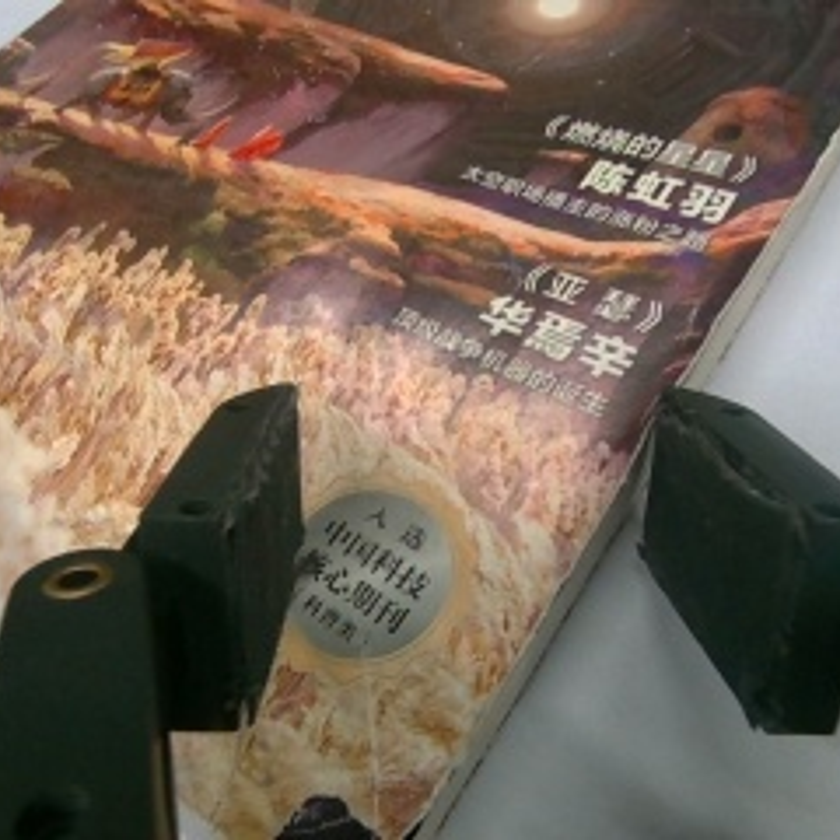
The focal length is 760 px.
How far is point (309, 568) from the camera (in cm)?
9.6
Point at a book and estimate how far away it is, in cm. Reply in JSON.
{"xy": [428, 208], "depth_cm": 13.2}
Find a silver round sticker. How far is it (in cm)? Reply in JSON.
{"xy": [376, 551], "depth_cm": 10.0}
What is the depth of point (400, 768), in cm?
9.0
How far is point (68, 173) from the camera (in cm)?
15.4
